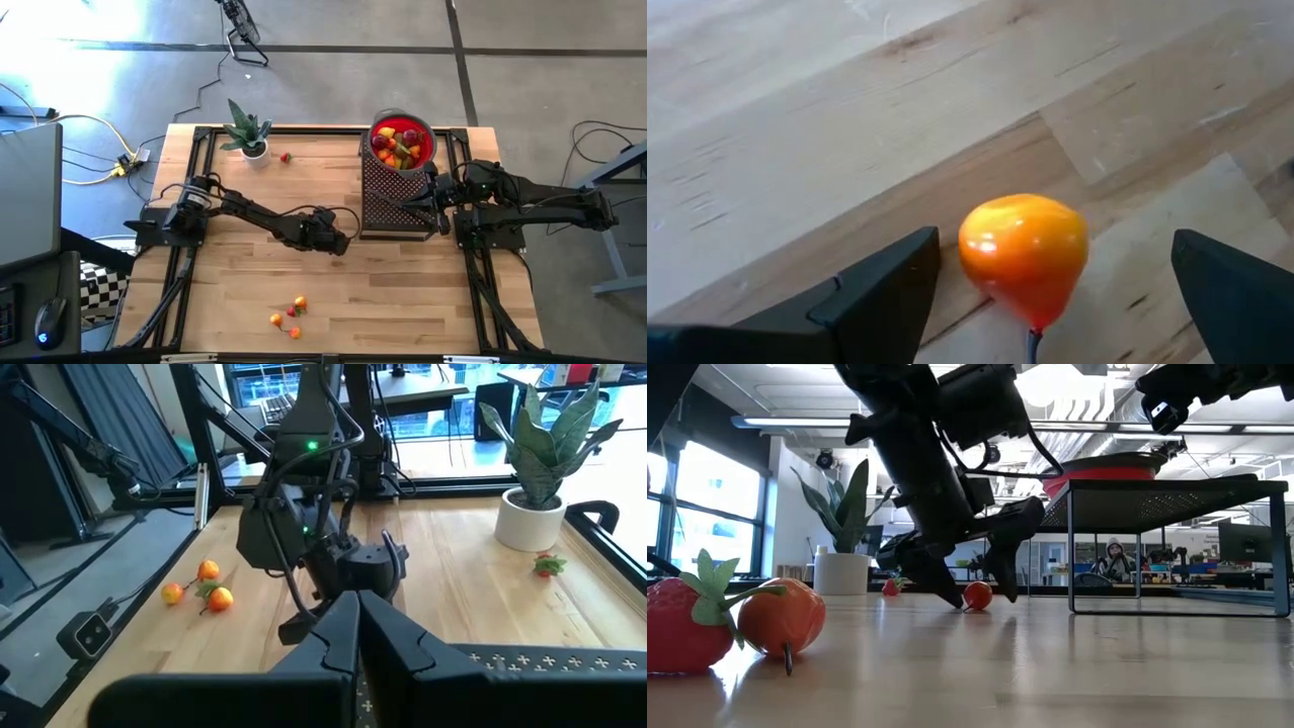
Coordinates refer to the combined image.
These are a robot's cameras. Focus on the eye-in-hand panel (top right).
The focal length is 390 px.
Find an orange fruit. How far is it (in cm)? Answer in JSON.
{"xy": [1024, 254], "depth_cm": 8.7}
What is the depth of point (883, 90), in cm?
11.8
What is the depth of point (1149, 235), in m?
0.12
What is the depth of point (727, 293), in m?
0.10
